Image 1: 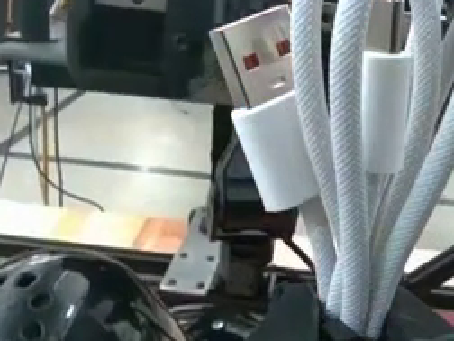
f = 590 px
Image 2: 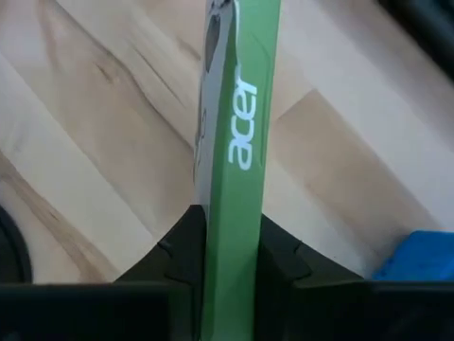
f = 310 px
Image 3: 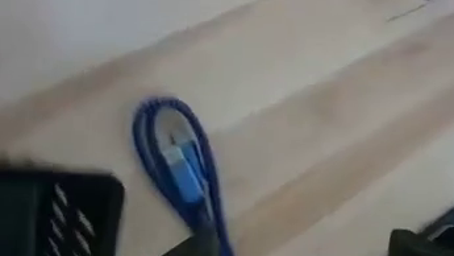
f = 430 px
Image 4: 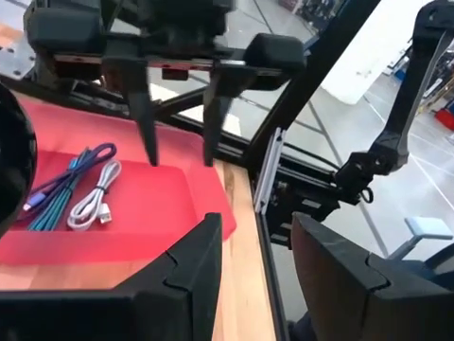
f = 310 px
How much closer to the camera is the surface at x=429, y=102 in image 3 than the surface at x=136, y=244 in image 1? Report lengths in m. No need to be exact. 0.46
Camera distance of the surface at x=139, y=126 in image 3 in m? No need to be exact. 0.17
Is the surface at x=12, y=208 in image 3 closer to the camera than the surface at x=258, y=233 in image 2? no
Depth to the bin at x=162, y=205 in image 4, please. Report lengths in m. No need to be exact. 0.42
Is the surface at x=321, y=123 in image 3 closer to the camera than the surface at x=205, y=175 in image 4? yes
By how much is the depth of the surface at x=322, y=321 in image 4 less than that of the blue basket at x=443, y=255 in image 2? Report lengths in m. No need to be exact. 0.07
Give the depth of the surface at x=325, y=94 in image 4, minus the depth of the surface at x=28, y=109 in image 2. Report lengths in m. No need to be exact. 3.77
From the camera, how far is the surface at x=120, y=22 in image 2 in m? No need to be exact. 0.19
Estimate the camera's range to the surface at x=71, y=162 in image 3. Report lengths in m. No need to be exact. 0.17
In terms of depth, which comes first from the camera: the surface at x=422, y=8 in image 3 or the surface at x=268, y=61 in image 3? surface at x=268, y=61 in image 3
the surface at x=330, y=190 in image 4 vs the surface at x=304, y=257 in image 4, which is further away surface at x=330, y=190 in image 4
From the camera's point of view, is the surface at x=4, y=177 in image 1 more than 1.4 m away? yes
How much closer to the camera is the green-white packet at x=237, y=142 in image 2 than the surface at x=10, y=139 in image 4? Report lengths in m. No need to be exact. 0.09
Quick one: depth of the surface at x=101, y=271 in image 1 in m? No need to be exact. 0.15
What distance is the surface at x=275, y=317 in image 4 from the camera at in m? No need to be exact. 0.37
